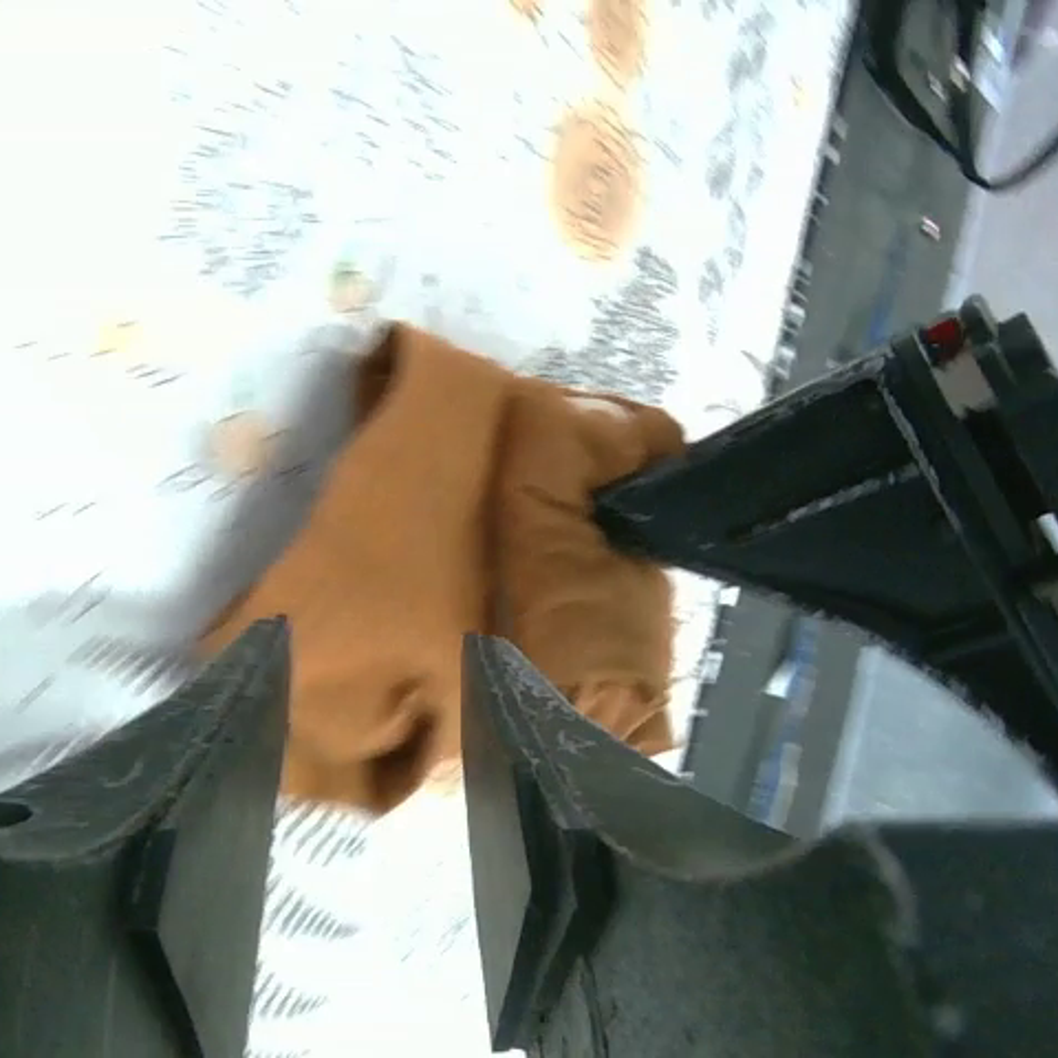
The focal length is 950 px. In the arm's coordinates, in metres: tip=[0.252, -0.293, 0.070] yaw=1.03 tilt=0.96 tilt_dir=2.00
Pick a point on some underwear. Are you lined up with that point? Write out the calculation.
Underwear: at (448, 554)
Where the gripper would land if lowered vertically: (203, 601)
Offset right in the picture ≈ 0.052 m
Offset up in the picture ≈ 0.007 m
Picture right, in the arm's axes = (cos(yaw), sin(yaw)) = (cos(1.03), sin(1.03)) = (0.515, 0.857)
Picture up, in the arm's axes = (-sin(yaw), cos(yaw)) = (-0.857, 0.515)
Move = offset right × picture right + offset up × picture up = 0.052 × (0.515, 0.857) + 0.007 × (-0.857, 0.515) = (0.021, 0.048) m
Target = tip + move = (0.252, -0.293) + (0.021, 0.048) = (0.273, -0.245) m
Distance to move = √(0.021² + 0.048²) = 0.052 m
Lined up (within 0.02 m)? 0.052 ≥ 0.02, so no
